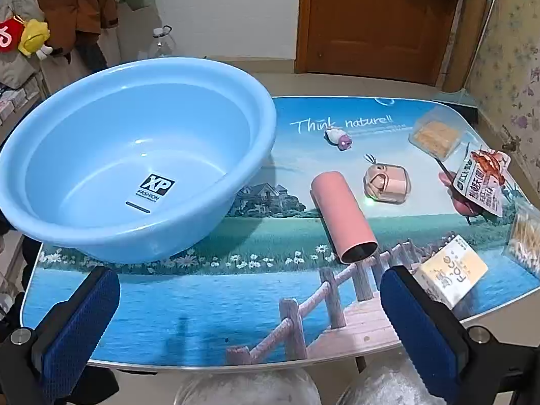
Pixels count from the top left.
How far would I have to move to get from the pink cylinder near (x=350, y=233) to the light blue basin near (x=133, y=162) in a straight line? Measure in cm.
I get 25.7 cm.

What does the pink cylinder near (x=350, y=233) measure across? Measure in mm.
34 mm, roughly.

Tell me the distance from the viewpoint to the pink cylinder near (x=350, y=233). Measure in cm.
Close to 24.9 cm.

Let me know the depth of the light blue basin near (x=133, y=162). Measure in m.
It's about 0.356 m away.

